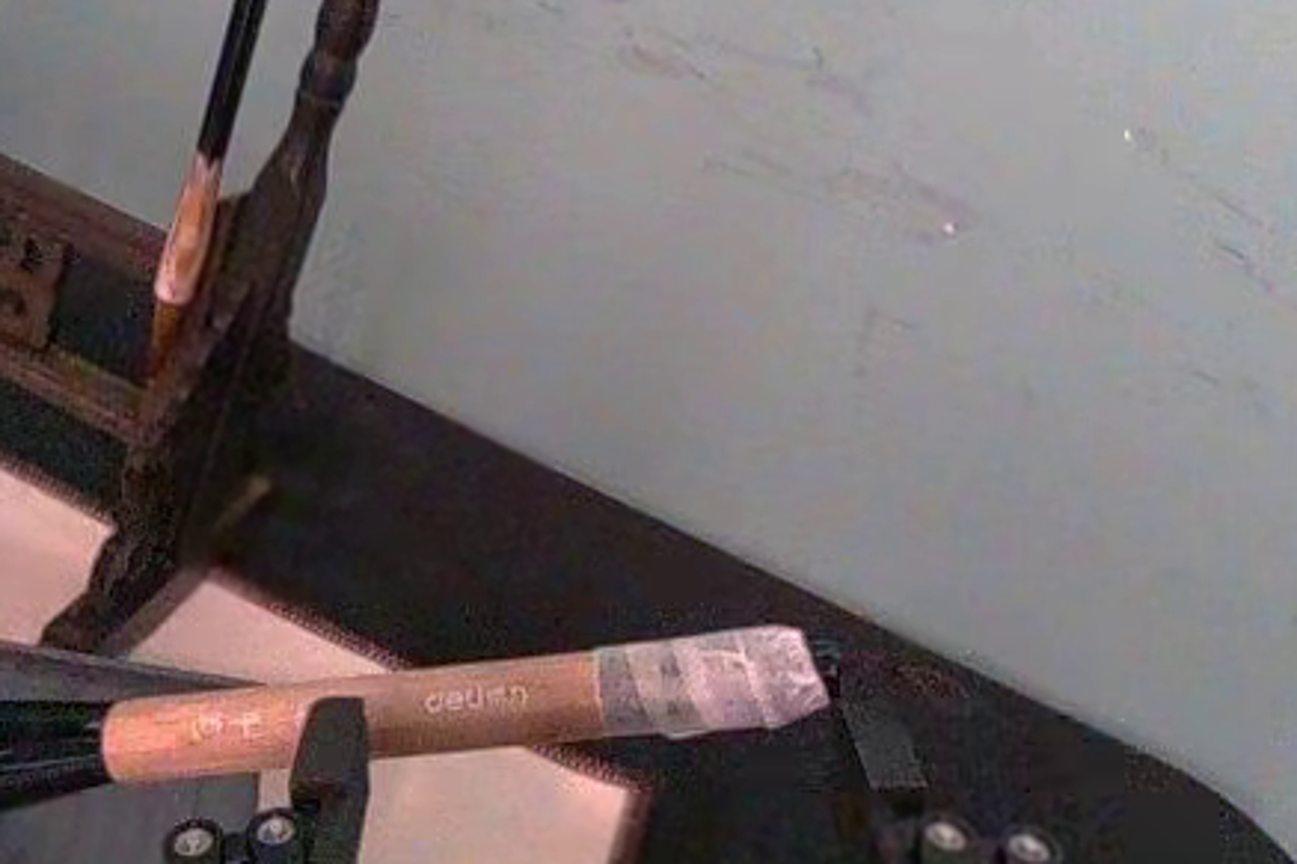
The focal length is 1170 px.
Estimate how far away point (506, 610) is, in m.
0.394
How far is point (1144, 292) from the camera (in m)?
0.406
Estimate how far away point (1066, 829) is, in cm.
39.6
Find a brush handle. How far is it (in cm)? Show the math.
Location: (743, 678)
Opposite edges: (101, 750), (815, 671)
Size in pixels = sqrt((815 - 101)^2 + (750 - 671)^2) = 718 px
True size: about 10.7 cm
Depth = focal length * true size / size in pixels = 1170 * 10.7 / 718 = 17.4 cm
